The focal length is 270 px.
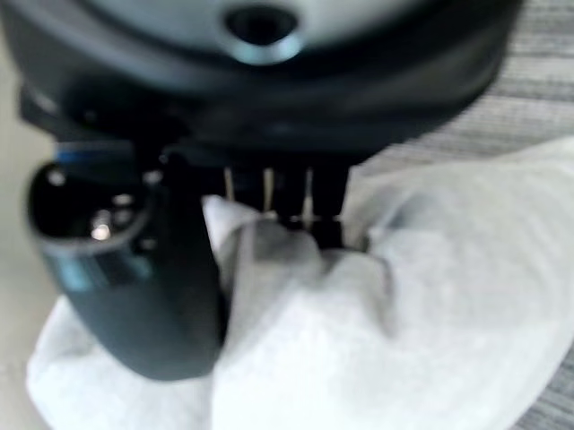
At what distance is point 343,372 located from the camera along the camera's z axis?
8.2cm

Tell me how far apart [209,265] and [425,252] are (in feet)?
0.235

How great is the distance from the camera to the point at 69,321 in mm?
116

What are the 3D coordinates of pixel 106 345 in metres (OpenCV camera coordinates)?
(-0.045, 0.031, 0.068)

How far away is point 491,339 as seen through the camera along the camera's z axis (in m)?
0.085

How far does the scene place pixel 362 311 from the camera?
0.082 m

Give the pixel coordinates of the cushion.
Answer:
(385, 341)

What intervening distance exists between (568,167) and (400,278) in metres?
0.114

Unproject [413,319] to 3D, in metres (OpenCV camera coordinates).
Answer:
(0.039, 0.029, 0.084)

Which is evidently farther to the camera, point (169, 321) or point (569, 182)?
point (569, 182)

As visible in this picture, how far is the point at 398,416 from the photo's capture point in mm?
89

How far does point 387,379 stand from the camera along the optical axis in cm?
8.5

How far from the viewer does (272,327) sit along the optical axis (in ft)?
0.281

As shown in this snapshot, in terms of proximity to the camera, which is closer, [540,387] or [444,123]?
[444,123]

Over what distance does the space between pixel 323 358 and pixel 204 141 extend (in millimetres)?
69

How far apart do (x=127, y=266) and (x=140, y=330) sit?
0.83 inches

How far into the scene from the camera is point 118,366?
0.342 ft
